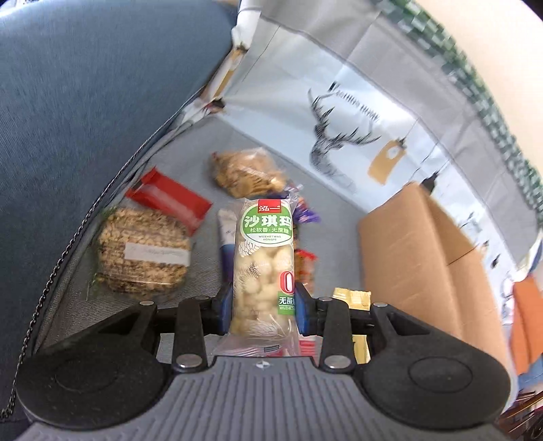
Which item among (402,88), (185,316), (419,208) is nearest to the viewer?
(185,316)

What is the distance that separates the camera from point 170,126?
0.994 feet

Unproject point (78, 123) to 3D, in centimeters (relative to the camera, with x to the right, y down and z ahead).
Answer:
(-10.4, -5.8, 10.3)

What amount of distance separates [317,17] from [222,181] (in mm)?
417

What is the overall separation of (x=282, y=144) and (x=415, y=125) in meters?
0.352

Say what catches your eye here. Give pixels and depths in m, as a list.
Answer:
- blue armrest [85, 102]: 0.103 m

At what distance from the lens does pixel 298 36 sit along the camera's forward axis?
401 mm

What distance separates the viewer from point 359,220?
0.447 metres

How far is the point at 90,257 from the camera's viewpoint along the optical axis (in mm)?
173

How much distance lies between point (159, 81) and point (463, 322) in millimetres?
640

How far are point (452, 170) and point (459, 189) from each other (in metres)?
0.075

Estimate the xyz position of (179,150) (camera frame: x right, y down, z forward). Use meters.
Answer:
(-0.112, -0.101, 0.306)

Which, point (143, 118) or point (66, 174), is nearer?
point (66, 174)

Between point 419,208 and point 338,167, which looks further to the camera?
point 338,167

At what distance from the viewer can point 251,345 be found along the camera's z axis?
125 millimetres

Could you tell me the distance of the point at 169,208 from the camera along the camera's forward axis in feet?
0.784

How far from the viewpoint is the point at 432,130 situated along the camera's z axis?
1.657 ft

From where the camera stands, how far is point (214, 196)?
0.295 metres
